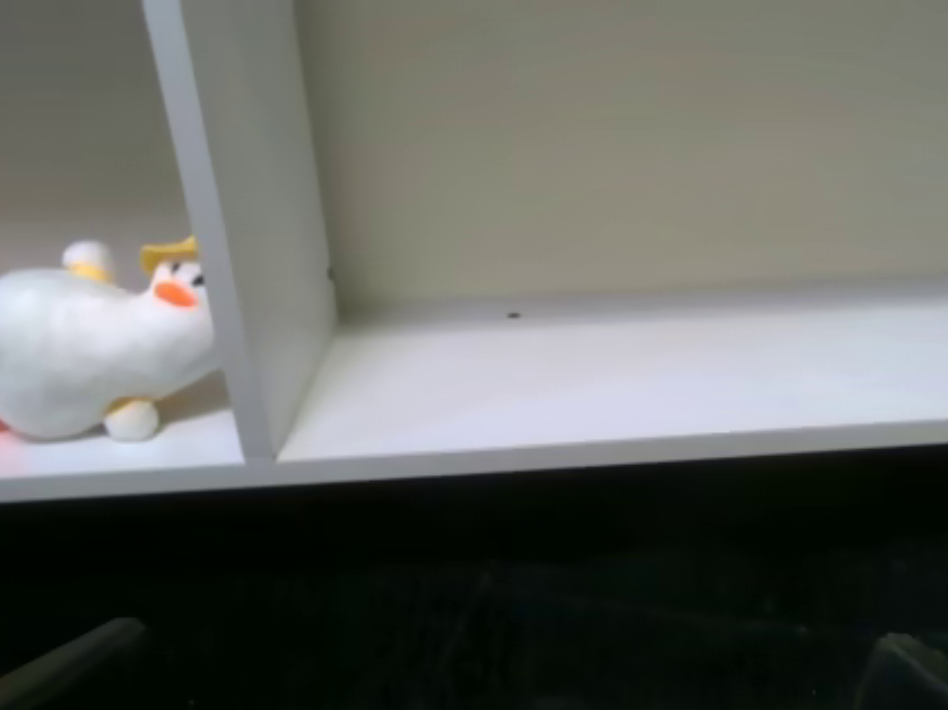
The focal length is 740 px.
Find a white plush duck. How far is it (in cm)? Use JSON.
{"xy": [77, 350], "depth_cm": 31.5}
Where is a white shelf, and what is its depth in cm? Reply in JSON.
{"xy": [739, 370], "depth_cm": 37.7}
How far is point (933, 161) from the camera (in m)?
0.46
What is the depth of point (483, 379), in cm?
37.7
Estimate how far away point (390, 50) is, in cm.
41.1
